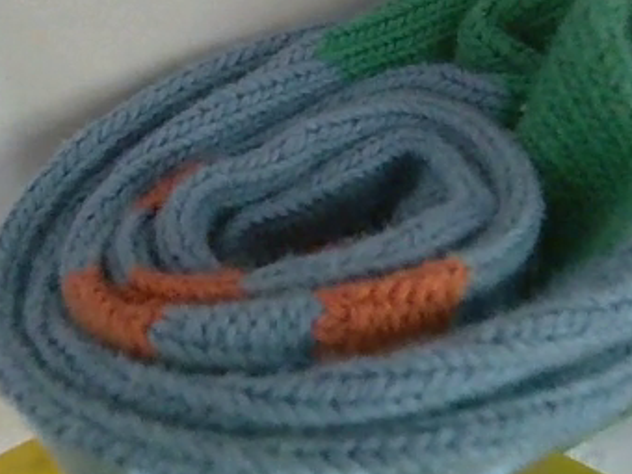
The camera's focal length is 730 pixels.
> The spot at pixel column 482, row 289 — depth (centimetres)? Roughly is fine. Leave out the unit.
7
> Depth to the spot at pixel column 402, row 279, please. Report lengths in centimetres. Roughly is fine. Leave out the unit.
6
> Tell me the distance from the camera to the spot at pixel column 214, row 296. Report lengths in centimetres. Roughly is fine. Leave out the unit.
7
